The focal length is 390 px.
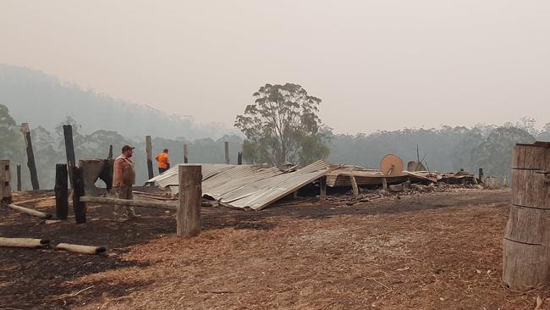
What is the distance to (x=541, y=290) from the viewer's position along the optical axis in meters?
3.25

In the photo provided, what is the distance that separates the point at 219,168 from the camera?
18.3m

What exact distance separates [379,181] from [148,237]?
912 centimetres

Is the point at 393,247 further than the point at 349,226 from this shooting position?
No

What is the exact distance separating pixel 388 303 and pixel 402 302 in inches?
4.7

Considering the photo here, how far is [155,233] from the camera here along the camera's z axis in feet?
24.9

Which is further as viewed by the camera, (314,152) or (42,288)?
(314,152)

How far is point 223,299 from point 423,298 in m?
1.92

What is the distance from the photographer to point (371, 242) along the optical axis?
18.5 feet

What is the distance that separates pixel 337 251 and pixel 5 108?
5955 centimetres

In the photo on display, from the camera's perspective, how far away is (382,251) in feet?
16.9

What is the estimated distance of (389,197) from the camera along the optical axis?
12.3 metres

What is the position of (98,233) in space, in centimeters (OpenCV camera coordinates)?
(-348, 154, 763)

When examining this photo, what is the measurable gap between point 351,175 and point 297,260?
8.22 m

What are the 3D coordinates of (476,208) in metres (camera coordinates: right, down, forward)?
(4.44, 1.18, 8.52)

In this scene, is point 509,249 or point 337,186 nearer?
point 509,249

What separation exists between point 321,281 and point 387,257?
1.11 metres

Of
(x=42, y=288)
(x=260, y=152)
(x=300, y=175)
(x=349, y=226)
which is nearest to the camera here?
(x=42, y=288)

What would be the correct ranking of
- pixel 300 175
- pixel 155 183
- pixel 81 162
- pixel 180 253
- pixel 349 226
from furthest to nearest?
pixel 155 183, pixel 300 175, pixel 81 162, pixel 349 226, pixel 180 253

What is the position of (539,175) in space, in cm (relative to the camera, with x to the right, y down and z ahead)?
(228, 18, 335)

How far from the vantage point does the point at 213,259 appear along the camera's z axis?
551cm

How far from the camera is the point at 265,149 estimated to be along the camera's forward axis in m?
45.1

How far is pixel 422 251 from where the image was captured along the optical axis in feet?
16.3
